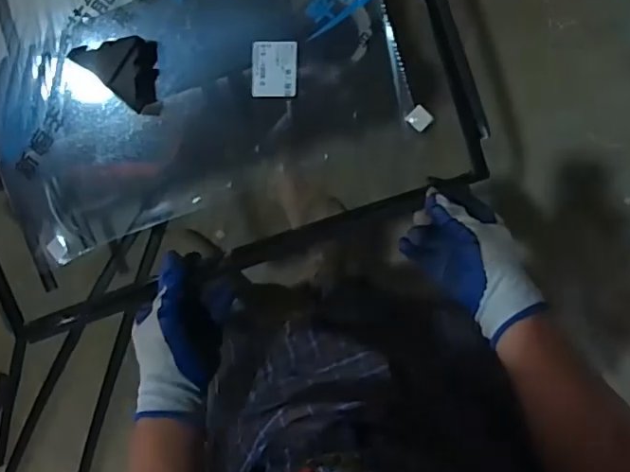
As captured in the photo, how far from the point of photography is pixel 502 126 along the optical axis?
1.254 m

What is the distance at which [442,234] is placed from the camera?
54.3 cm

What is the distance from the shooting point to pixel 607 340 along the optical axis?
1.342 meters

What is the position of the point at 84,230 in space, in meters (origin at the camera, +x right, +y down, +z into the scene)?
(-0.418, -0.010, 1.002)

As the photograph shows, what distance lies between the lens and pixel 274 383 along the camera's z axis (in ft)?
1.837

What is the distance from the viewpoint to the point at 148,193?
1.193m

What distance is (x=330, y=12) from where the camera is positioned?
51.1 cm

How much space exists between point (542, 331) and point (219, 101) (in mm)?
819

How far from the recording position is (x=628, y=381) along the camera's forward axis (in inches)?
53.70

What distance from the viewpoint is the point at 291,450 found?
45.0 centimetres

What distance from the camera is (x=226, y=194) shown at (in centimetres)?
121.5

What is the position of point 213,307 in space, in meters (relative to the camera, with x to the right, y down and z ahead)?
(-0.101, 0.071, 0.573)

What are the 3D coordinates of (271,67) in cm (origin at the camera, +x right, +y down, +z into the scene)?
(-4.1, -15.1, 51.2)
